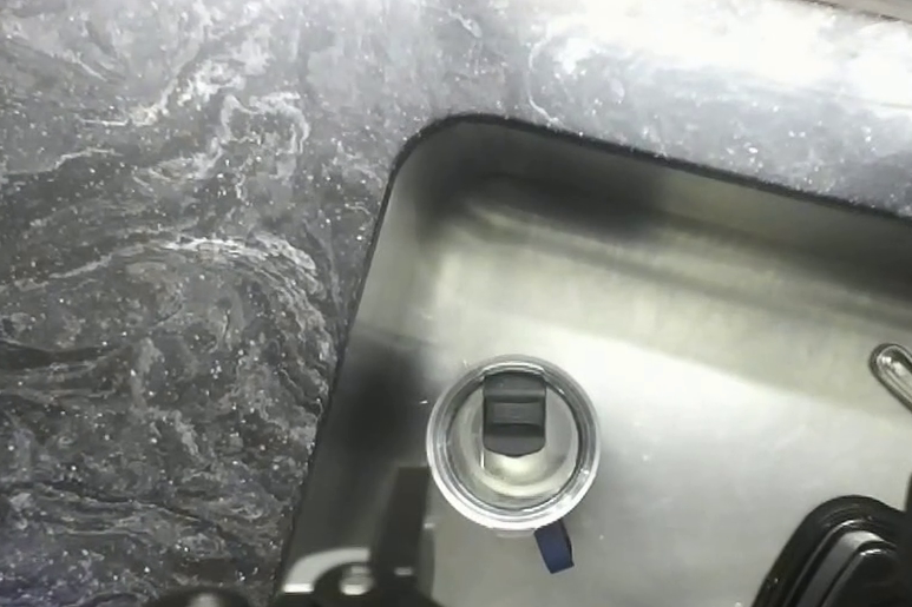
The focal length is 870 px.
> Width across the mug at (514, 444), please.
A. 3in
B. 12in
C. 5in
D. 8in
A
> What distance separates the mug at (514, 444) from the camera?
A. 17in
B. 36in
A
